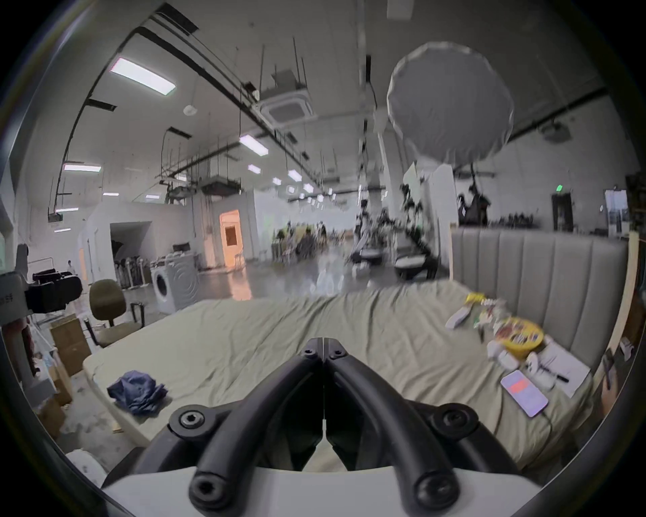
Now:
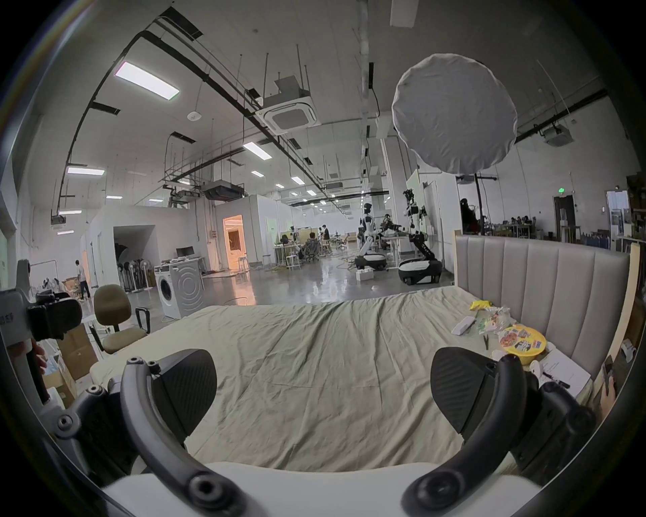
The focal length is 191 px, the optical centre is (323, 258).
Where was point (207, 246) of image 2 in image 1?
[203, 242]
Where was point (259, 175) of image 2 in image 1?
[256, 170]
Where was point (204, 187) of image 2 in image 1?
[201, 183]
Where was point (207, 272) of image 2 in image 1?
[203, 268]
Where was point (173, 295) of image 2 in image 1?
[169, 290]
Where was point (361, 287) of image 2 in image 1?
[357, 283]
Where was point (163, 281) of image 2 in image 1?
[158, 276]
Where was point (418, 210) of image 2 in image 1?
[414, 205]
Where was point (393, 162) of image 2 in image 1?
[390, 157]
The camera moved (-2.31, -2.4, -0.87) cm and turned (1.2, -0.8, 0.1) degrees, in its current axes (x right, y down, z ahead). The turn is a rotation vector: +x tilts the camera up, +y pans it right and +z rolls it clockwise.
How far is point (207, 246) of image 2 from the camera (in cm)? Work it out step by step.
Match in image 1: (203, 242)
Lens distortion: too large to triangulate
Estimated depth ≈ 714.8 cm
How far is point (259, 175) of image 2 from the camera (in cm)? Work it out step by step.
Match in image 1: (256, 170)
Lens distortion: too large to triangulate
Estimated depth ≈ 788.6 cm
